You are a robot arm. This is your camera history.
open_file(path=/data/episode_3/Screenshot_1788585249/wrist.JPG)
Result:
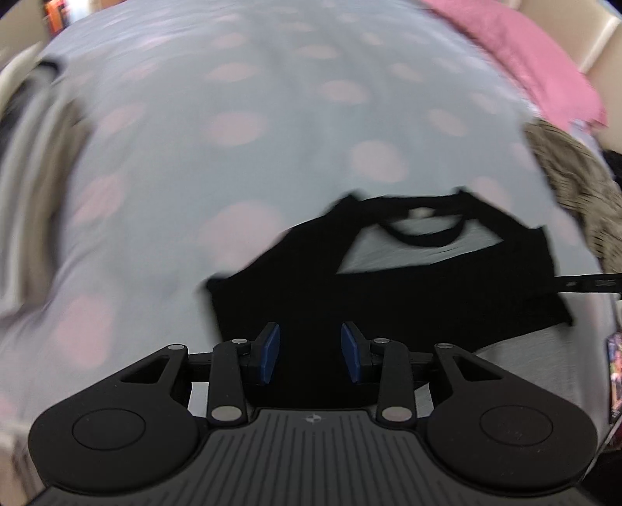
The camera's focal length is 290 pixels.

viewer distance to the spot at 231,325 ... 0.216 metres.
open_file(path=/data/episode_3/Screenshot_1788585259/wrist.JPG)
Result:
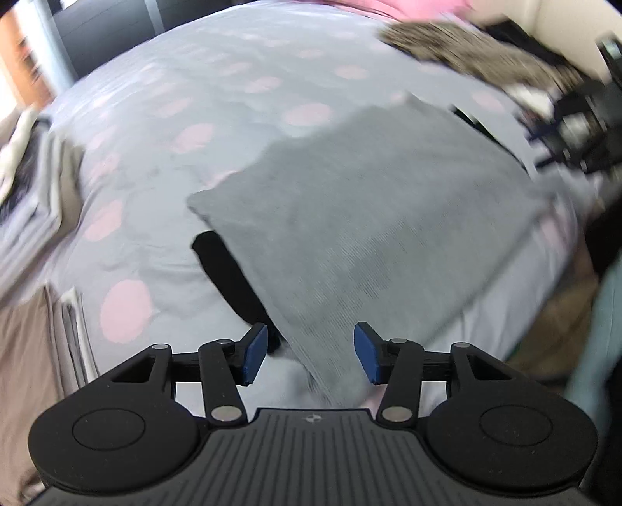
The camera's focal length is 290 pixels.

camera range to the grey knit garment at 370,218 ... 0.285 metres.
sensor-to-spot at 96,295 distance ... 0.263 metres.
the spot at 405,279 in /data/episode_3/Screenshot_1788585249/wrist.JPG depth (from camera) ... 0.253 metres.
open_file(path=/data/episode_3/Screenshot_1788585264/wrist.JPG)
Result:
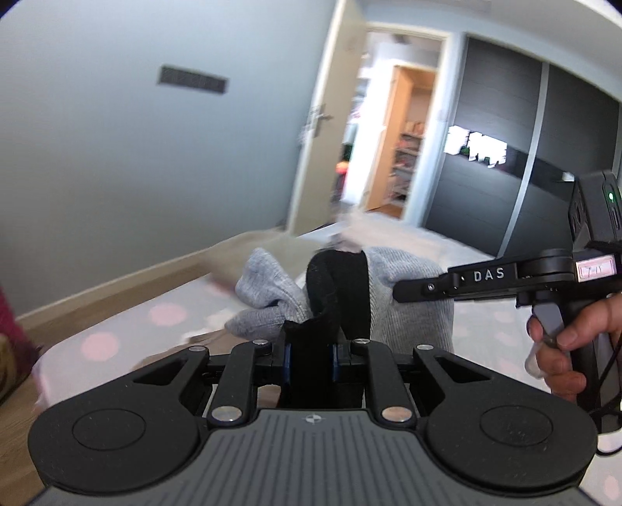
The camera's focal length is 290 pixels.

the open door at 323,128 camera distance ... 2.010 metres.
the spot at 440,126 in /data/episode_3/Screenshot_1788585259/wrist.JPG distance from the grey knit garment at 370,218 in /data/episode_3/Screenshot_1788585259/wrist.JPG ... 0.212 metres.
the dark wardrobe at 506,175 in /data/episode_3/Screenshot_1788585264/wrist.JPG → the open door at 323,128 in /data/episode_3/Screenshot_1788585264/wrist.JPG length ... 1.565 metres.
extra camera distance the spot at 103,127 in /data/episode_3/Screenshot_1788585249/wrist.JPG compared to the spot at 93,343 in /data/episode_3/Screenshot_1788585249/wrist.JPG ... 0.100 metres.
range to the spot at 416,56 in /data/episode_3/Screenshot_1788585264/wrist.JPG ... 2.679 metres.
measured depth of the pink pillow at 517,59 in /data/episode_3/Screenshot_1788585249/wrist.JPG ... 0.551 metres.
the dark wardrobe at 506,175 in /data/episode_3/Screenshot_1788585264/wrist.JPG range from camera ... 1.988 metres.
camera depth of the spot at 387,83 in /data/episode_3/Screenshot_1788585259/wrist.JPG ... 0.437 metres.
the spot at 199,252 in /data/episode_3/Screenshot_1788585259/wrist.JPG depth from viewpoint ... 0.281 metres.
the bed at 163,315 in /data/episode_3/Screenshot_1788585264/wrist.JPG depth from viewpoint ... 0.486 metres.
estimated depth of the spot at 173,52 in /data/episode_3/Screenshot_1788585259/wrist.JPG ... 0.690 metres.
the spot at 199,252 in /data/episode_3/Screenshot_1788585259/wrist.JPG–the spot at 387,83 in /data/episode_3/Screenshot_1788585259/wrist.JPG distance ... 0.422 metres.
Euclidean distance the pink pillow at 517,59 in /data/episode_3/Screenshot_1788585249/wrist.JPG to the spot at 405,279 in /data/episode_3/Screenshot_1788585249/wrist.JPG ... 0.871 metres.
